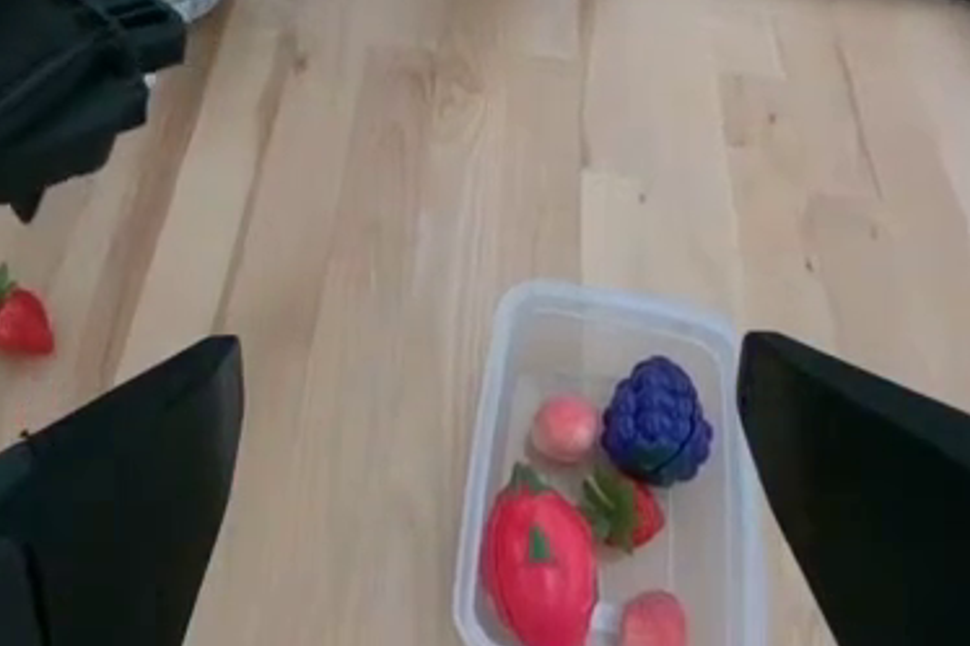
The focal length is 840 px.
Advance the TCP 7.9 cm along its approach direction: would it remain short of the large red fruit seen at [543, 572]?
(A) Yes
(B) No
(A)
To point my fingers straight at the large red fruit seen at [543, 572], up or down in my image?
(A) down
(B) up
(A)
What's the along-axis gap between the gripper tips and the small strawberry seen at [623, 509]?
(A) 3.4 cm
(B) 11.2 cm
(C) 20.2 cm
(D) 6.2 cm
(C)
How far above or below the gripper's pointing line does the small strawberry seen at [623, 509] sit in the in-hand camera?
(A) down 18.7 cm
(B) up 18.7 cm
(A)
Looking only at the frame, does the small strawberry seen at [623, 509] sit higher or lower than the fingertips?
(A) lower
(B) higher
(A)
